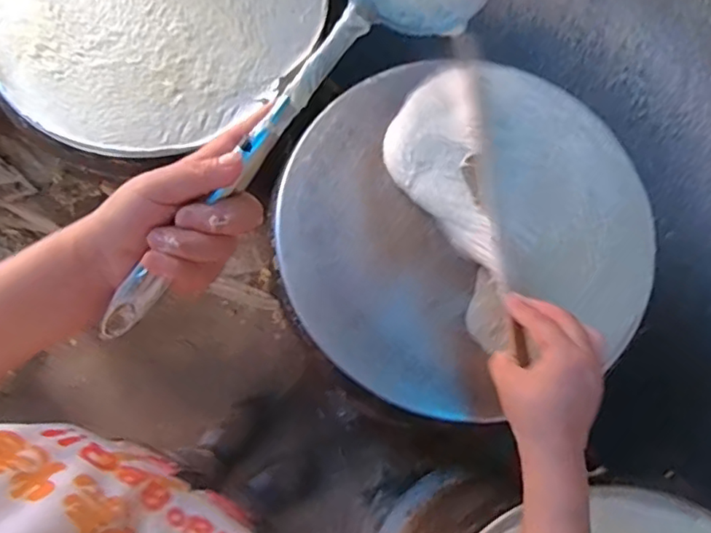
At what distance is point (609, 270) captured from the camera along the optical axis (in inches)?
22.21

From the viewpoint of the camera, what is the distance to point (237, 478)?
4.344 ft

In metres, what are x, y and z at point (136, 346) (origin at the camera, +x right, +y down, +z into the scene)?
(-0.571, 0.208, 1.483)

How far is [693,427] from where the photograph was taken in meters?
0.91

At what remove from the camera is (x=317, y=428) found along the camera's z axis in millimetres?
1354

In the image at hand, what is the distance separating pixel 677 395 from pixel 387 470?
0.67 meters

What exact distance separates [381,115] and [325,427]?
0.94m

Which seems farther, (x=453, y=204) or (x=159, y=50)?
(x=159, y=50)

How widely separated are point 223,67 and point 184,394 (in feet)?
3.37

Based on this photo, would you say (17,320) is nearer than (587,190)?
Yes

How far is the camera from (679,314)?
84.5 cm

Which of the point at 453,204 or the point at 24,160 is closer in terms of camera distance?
the point at 453,204

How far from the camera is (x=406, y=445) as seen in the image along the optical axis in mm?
1354

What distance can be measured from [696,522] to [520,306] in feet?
0.85

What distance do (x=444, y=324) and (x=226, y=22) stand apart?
396 mm

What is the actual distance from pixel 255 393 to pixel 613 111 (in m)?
1.00

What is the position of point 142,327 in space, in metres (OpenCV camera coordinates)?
(-0.558, 0.159, 1.489)

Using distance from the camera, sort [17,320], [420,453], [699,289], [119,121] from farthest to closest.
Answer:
[420,453] → [699,289] → [119,121] → [17,320]

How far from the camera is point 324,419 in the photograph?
1361mm

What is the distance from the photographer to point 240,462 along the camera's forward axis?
52.56 inches

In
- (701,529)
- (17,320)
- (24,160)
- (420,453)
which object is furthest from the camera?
(420,453)

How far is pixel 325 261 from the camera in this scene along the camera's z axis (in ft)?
1.80

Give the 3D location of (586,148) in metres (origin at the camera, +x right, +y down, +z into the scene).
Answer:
(0.243, -0.125, 0.600)
